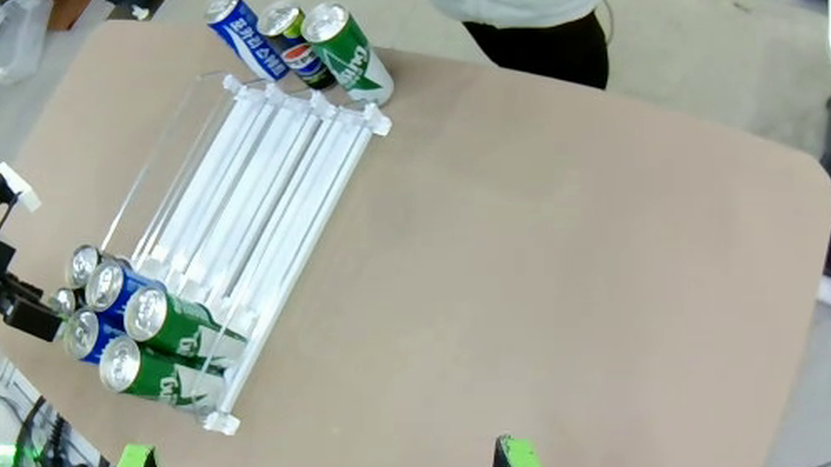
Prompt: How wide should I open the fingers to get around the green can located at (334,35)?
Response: Something like 1.9 inches.

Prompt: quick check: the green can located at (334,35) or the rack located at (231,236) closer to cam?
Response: I'd say the green can.

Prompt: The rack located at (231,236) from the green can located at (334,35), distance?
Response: I get 10.3 inches.

